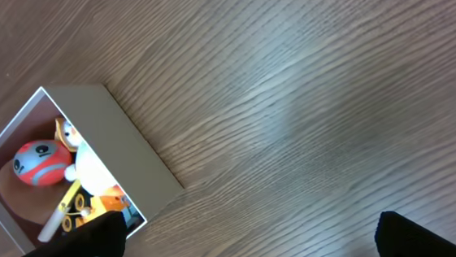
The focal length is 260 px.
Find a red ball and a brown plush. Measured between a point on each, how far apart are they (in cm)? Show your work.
Red ball: pixel (42, 160), depth ≈ 31.8 cm
Brown plush: pixel (32, 201), depth ≈ 34.4 cm
Difference in the image plane ≈ 6.6 cm
Depth difference = 34.4 - 31.8 = 2.6 cm
Straight-line distance = √(difference in the image plane² + depth difference²) = √(6.6² + 2.6²) = 7.1 cm
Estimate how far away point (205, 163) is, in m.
0.36
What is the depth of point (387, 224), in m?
0.09
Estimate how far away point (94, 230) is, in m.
0.08
